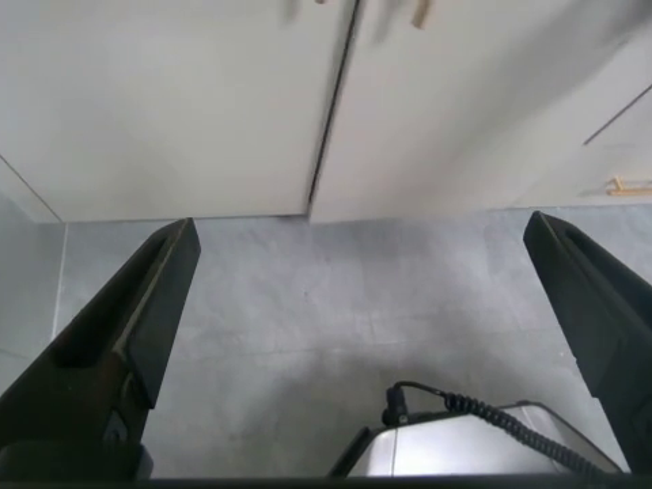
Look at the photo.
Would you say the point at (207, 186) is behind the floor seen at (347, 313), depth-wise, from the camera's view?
no
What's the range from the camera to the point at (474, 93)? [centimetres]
The depth is 53.7 centimetres.
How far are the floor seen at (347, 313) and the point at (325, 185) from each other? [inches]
The distance is about 10.4 inches.
